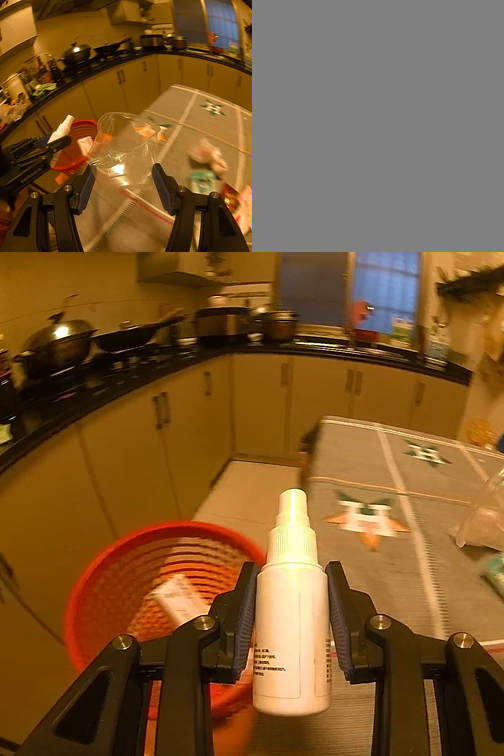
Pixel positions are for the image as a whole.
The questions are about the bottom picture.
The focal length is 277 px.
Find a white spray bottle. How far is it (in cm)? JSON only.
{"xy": [292, 626], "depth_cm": 8.9}
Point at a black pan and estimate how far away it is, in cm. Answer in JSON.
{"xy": [133, 334], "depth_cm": 84.8}
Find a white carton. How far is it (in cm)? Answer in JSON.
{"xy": [178, 597], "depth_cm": 27.6}
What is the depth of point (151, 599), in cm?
27.7
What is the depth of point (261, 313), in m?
1.57
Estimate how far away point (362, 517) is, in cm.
32.3
